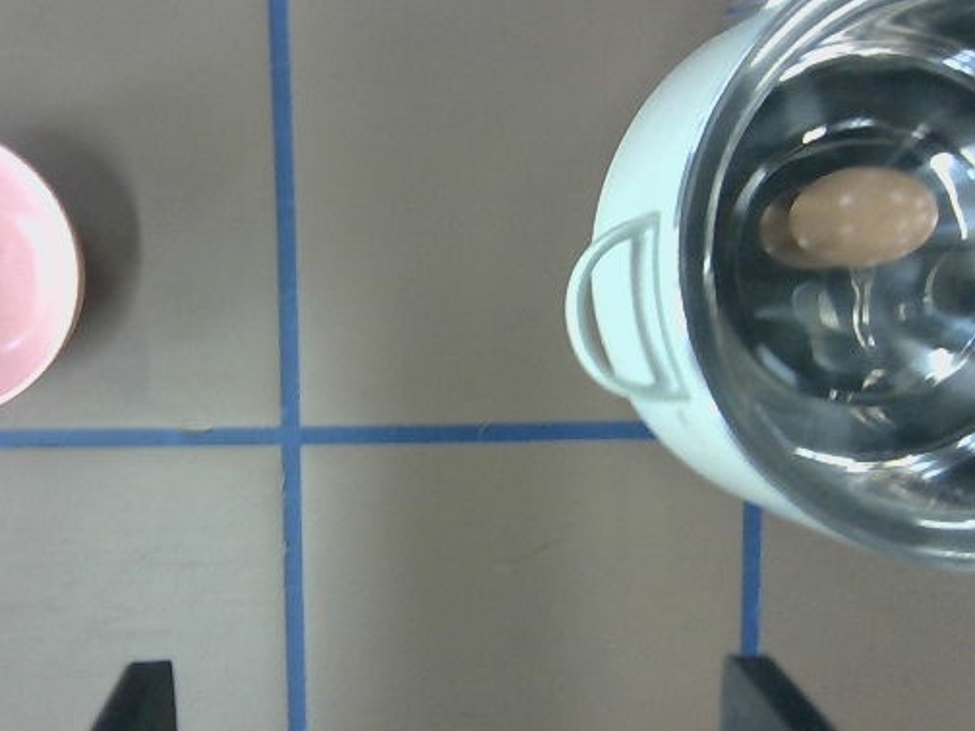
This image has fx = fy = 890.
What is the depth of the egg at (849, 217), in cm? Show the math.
Actual span ~ 4.3 cm
Edge pixels: (849, 169), (849, 267)
Span in pixels = 267 - 169 = 98 px
Distance from the camera = focal length * actual span / span in pixels = 890 * 4.3 / 98 = 39.1 cm
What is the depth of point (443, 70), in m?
0.450
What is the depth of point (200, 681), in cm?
47.5
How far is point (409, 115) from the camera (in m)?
0.452
